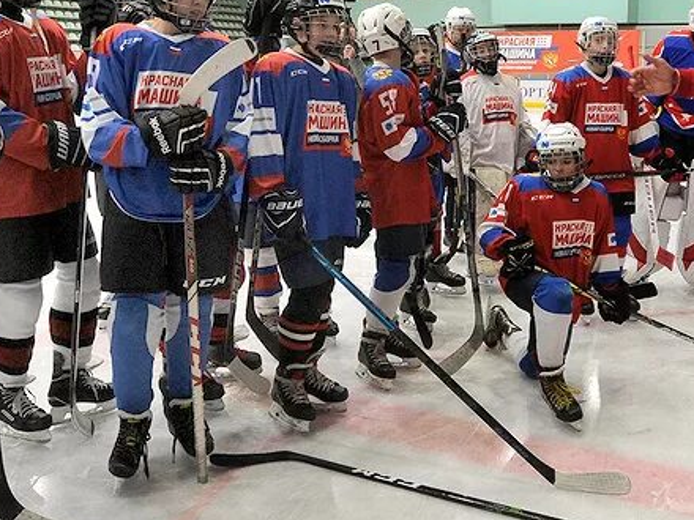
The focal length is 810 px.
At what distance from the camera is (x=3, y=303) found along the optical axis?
331cm

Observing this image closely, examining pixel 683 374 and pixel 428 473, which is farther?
pixel 683 374

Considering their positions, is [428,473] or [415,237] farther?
[415,237]

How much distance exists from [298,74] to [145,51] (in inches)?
27.4

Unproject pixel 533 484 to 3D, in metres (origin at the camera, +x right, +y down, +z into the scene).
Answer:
(0.63, 0.73, 2.76)

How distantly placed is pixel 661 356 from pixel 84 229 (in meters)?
2.69

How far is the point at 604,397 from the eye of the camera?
347 centimetres

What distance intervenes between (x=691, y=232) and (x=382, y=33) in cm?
247

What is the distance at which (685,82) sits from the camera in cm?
258

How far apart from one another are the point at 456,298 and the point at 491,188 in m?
1.01

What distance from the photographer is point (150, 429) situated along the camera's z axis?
3.15 metres

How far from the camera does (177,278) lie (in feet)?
9.54

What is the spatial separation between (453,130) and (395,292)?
2.83 feet

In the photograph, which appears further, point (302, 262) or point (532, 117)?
point (532, 117)

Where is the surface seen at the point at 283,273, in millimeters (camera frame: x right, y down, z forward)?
(-240, 40, 3311)

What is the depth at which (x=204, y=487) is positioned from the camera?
286cm

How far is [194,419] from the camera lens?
9.63 ft

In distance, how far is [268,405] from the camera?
355cm

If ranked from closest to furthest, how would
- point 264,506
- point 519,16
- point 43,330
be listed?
point 264,506, point 43,330, point 519,16

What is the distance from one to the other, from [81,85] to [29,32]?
494mm

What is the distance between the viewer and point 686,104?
15.7 feet

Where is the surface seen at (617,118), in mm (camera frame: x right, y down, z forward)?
(1534, -798, 4394)

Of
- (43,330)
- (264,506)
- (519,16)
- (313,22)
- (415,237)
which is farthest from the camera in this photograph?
(519,16)
